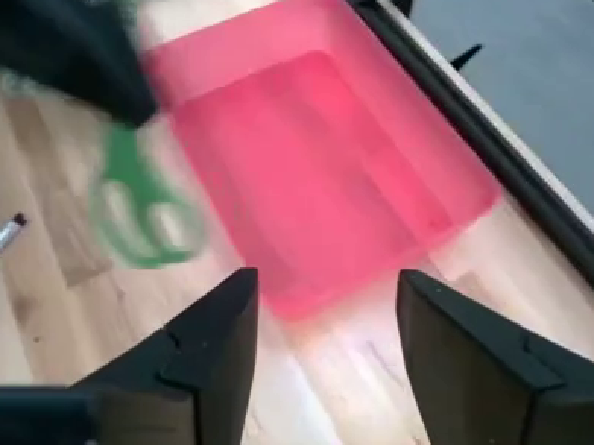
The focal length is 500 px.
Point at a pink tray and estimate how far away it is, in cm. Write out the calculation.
Position in the image: (348, 181)
Opposite edges: (208, 195), (415, 85)
Size in the image = √((415 − 208)² + (195 − 85)²) = 234 px
True size ≈ 19.4 cm
Depth = focal length × true size ÷ size in the image = 500 × 19.4 ÷ 234 = 41.5 cm
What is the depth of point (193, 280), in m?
0.392
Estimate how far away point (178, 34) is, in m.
0.518
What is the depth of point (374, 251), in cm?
40.1
